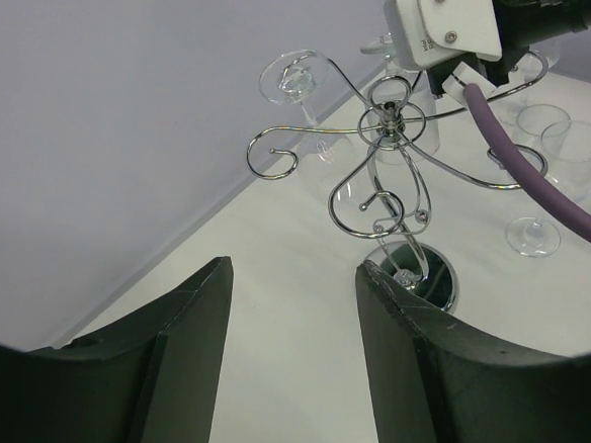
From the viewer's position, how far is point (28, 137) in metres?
0.52

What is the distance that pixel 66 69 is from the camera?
1.663ft

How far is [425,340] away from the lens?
2.99 inches

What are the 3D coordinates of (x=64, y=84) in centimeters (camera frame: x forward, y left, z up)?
(51.4, 30.7, 18.2)

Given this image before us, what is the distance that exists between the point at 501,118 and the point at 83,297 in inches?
32.58

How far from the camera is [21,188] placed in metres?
0.54

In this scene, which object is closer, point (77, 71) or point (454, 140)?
point (77, 71)

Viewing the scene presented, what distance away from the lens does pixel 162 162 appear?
0.67 m

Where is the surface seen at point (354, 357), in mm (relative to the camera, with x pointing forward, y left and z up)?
(547, -82, -188)

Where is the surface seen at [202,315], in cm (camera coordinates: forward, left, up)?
(10.5, 2.5, -2.5)

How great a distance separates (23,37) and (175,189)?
12.67 inches

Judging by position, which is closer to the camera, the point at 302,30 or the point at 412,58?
the point at 412,58

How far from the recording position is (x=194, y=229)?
29.93 inches

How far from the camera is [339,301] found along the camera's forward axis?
60.0 cm

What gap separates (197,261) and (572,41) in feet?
2.71

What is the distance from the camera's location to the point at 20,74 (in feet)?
1.56

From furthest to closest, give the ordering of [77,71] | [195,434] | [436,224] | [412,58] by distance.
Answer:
[436,224] → [77,71] → [412,58] → [195,434]

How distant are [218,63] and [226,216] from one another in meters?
0.28

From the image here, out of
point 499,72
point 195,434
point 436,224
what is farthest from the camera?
point 436,224

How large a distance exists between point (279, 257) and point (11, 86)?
44.2 centimetres

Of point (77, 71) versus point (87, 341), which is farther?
point (77, 71)

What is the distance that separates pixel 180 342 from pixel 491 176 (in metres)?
0.68

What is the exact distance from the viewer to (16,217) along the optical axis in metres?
0.56
